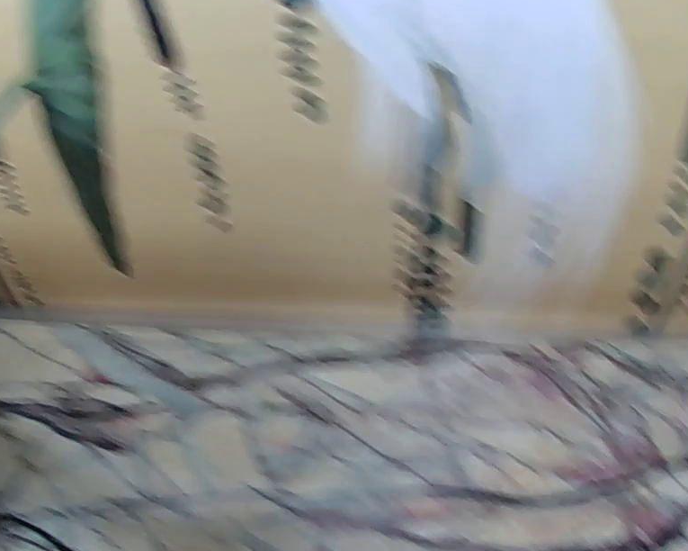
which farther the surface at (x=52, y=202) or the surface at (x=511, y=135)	the surface at (x=52, y=202)
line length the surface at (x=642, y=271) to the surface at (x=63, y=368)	50.3 cm
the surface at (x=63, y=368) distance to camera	48.3 cm
